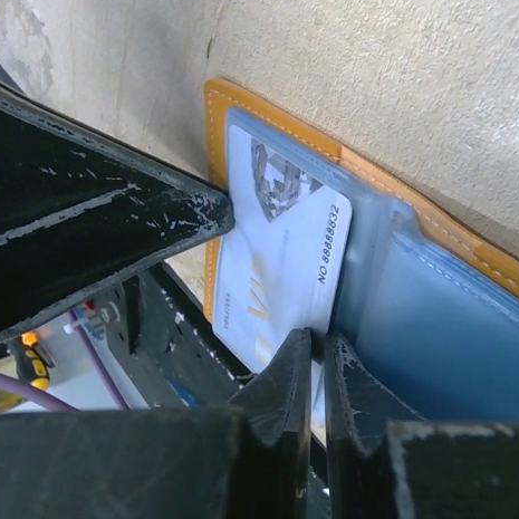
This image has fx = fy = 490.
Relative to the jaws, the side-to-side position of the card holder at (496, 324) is 1.5 in to the right.
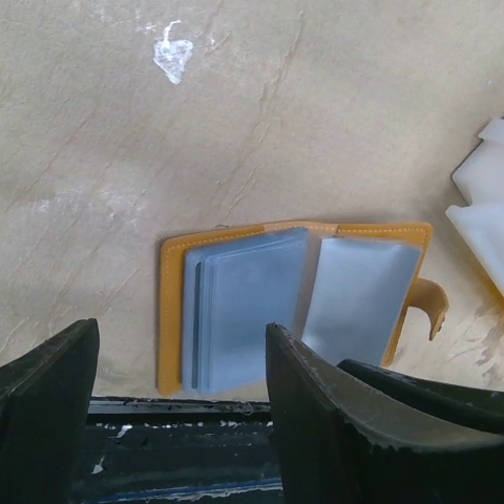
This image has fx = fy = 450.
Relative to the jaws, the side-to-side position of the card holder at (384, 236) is 4.3 in to the right.
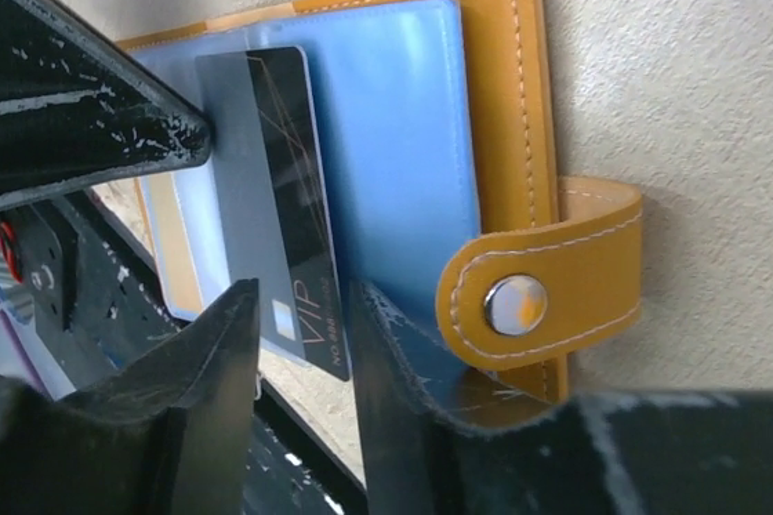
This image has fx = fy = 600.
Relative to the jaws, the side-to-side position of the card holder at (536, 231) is 1.4 in to the right.
